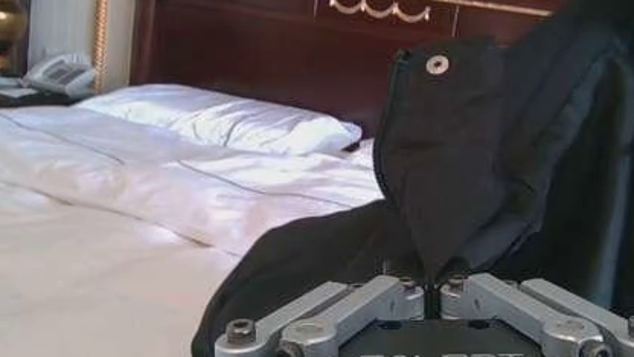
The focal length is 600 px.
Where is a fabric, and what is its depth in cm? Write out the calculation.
Location: (209, 118)
Opposite edges: (101, 96), (349, 145)
Apparent size = √((349 − 101)² + (145 − 96)²) = 253 px
True size ≈ 80.0 cm
Distance = focal length × true size ÷ apparent size = 600 × 80.0 ÷ 253 = 189.7 cm
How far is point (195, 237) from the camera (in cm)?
101.0
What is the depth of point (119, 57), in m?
2.382
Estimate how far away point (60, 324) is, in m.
0.701
